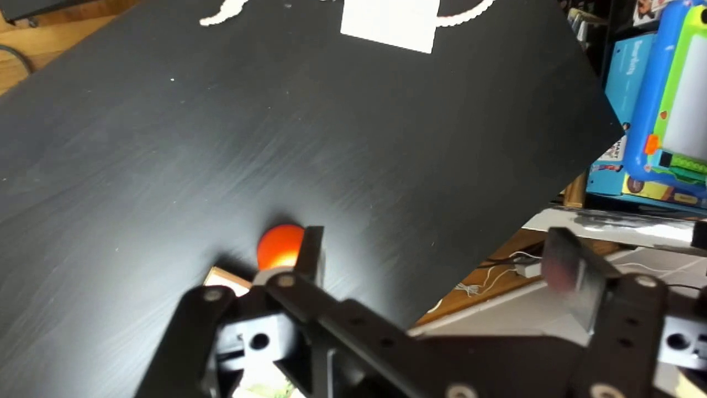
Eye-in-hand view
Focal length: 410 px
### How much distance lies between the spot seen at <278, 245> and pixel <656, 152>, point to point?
Roughly 662 millimetres

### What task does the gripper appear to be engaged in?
Possibly approaching the round orange-red object on the table.

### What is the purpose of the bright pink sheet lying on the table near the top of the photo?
The sheet is white, not pink; its purpose is unclear.

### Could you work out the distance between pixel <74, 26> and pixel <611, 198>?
Roughly 1294 millimetres

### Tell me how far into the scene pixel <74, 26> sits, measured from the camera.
Roughly 1015 millimetres

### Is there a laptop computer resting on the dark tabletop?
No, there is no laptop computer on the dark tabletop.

